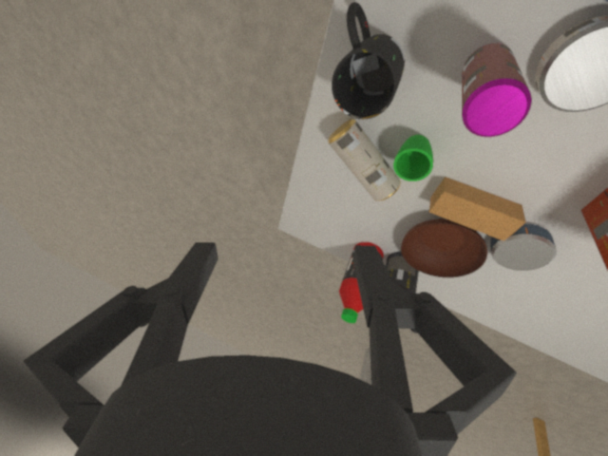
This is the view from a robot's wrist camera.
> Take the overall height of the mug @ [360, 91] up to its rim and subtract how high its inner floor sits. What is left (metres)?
roughly 0.08m
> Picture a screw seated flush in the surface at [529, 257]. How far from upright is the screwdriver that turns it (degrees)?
roughly 0°
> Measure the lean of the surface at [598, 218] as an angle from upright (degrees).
roughly 0°
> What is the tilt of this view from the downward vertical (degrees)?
roughly 49°
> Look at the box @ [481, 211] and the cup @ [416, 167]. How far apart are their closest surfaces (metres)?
roughly 0.04m
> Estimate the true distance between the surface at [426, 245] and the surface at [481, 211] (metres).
roughly 0.15m
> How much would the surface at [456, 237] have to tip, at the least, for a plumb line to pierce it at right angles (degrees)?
roughly 0°
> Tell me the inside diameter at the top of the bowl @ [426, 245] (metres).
roughly 0.14m
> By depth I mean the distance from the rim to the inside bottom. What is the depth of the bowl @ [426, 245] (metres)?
roughly 0.04m
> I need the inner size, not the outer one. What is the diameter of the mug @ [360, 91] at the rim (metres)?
roughly 0.07m
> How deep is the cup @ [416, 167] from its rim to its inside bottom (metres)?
roughly 0.05m
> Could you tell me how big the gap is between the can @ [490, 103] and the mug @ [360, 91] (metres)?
roughly 0.07m
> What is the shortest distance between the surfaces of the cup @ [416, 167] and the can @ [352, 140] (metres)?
roughly 0.02m
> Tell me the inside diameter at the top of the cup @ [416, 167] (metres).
roughly 0.05m
